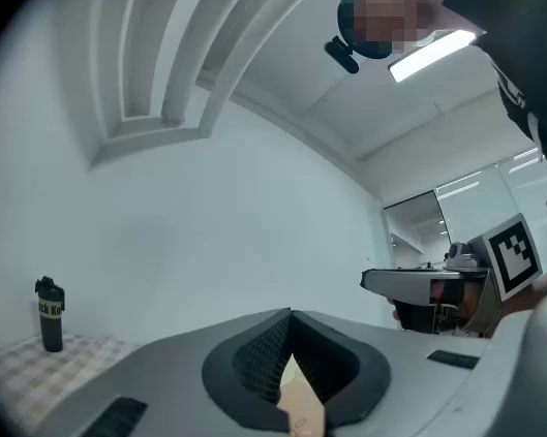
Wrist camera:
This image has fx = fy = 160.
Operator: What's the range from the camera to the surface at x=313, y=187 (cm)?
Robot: approximately 138.2 centimeters
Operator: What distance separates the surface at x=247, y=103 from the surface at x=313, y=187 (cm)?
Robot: approximately 108.1 centimeters
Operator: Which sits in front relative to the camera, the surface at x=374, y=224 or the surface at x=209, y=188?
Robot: the surface at x=209, y=188
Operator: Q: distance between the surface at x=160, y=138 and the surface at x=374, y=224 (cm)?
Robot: approximately 253.5 centimeters
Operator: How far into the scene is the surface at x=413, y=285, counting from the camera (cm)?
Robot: approximately 10.7 centimeters
